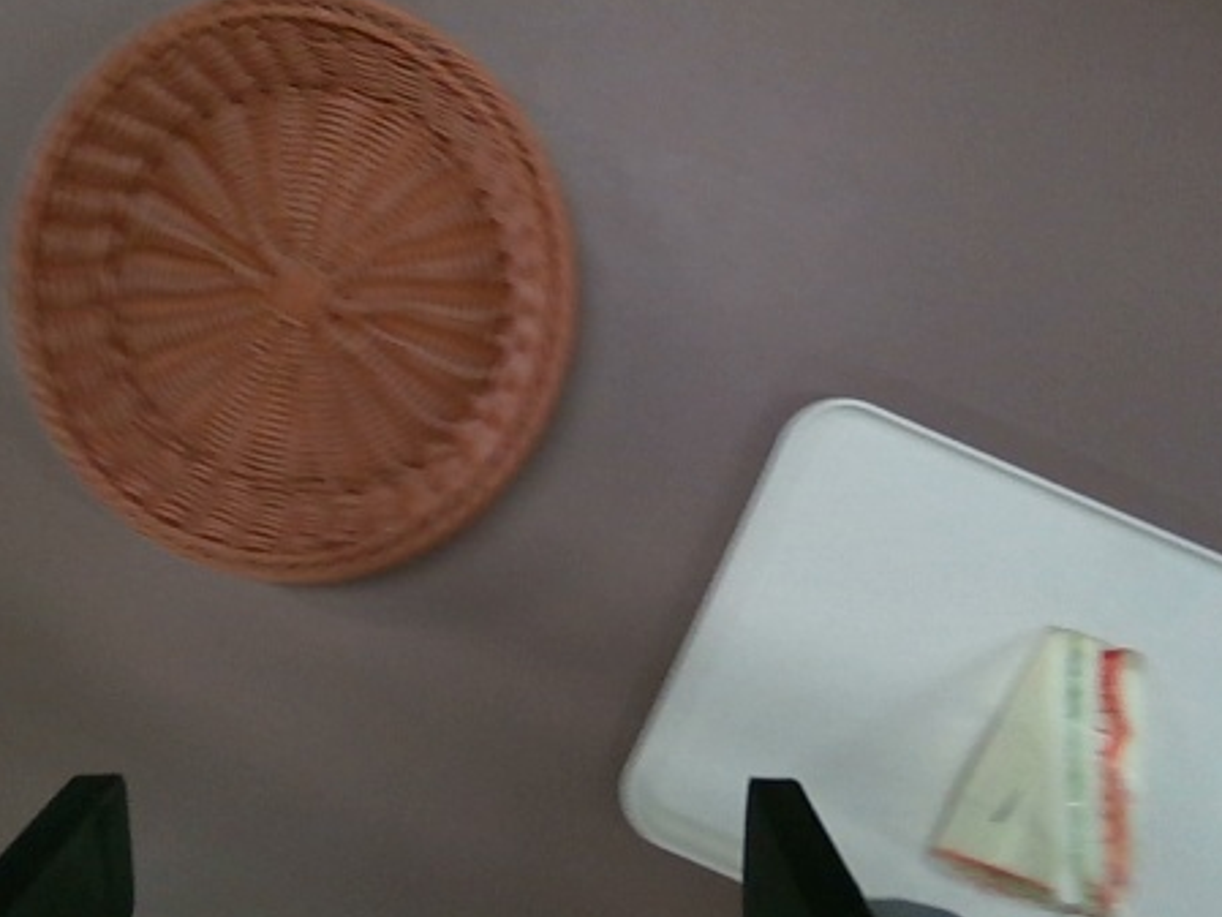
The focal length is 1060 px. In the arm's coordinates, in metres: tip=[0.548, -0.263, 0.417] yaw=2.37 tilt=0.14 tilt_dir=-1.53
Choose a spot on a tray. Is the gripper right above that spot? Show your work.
Tray: pixel (847, 580)
Going straight down, the gripper lands at: (579, 499)
Offset right in the picture ≈ 0.143 m
Offset up in the picture ≈ -0.044 m
Picture right, in the arm's axes = (cos(yaw), sin(yaw)) = (cos(2.37), sin(2.37)) = (-0.717, 0.697)
Picture up, in the arm's axes = (-sin(yaw), cos(yaw)) = (-0.697, -0.717)
Move = offset right · picture right + offset up · picture up = 0.143 · (-0.717, 0.697) + (-0.044) · (-0.697, -0.717) = (-0.072, 0.131) m
Goal = tip + move = (0.548, -0.263) + (-0.072, 0.131) = (0.476, -0.132) m
Distance to move = √((-0.072)² + 0.131²) = 0.149 m
Lined up (within 0.02 m)? 0.149 ≥ 0.02, so no
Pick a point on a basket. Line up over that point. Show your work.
Basket: pixel (292, 284)
Going straight down, the gripper lands at: (579, 499)
Offset right in the picture ≈ -0.151 m
Offset up in the picture ≈ 0.118 m
Picture right, in the arm's axes = (cos(yaw), sin(yaw)) = (cos(2.37), sin(2.37)) = (-0.717, 0.697)
Picture up, in the arm's axes = (-sin(yaw), cos(yaw)) = (-0.697, -0.717)
Move = offset right · picture right + offset up · picture up = -0.151 · (-0.717, 0.697) + 0.118 · (-0.697, -0.717) = (0.026, -0.190) m
Goal = tip + move = (0.548, -0.263) + (0.026, -0.190) = (0.574, -0.453) m
Distance to move = √(0.026² + (-0.190)²) = 0.192 m
Lined up before moving (within 0.02 m)? 0.192 ≥ 0.02, so no
